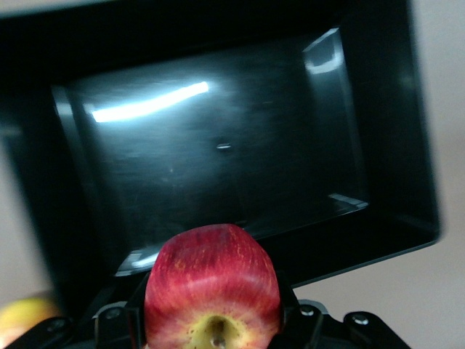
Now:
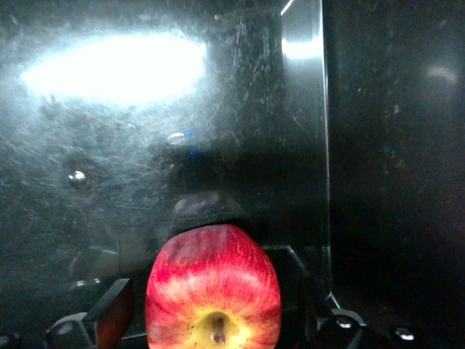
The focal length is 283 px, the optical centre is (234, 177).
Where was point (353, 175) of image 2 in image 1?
[371, 126]
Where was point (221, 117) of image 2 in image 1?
[297, 107]
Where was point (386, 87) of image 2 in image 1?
[381, 79]
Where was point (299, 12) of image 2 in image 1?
[330, 50]
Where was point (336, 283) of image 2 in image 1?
[370, 194]
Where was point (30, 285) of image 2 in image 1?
[204, 211]
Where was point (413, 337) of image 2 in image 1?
on the gripper
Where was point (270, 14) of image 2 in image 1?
[316, 52]
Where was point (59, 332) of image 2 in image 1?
on the gripper
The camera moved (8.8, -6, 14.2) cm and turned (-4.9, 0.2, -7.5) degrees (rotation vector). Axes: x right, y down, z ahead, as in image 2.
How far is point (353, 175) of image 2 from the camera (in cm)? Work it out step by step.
Match in image 1: (371, 126)
Lens distortion: small
With the camera's turn undone = (371, 126) rotated by (4.9, -0.2, 7.5) degrees = (379, 119)
Parallax in y = 119 - 175 = -56 px
Pixels from centre = 119 - 177 = -58 px
Depth = (focal length × move down - pixels from centre × move ahead) / parallax = (283 × (-6) - (-58) × 14.2) / (-56) = (-1698 - (-823.6)) / (-56) = -874.4 / (-56) = 15.6 cm
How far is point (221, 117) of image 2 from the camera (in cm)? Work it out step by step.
Match in image 1: (297, 107)
Lens distortion: small
With the camera's turn undone = (297, 107) rotated by (4.9, -0.2, 7.5) degrees = (308, 90)
Parallax in x = 308 - 221 = 87 px
Pixels from centre = 308 - 234 = 74 px
Depth = (focal length × move right - pixels from centre × move ahead) / parallax = (283 × 8.8 - 74 × 14.2) / 87 = (2490.4 - 1050.8) / 87 = 1439.6 / 87 = 16.5 cm
